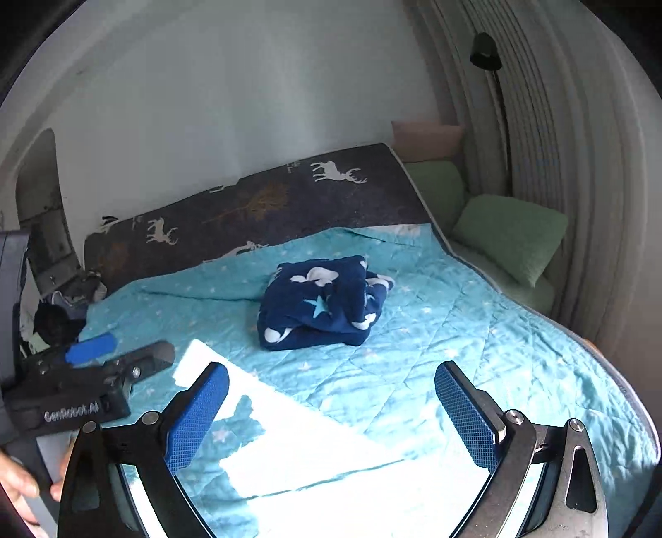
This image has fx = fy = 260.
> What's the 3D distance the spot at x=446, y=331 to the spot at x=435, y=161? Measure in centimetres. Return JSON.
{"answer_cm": 100}
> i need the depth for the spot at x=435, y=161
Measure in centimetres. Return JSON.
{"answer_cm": 106}
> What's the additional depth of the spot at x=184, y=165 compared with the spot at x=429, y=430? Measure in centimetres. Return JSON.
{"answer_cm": 80}
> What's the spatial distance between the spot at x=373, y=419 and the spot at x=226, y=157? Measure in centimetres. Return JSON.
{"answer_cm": 127}
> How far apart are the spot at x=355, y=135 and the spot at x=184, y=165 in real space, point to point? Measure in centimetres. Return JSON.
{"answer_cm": 88}
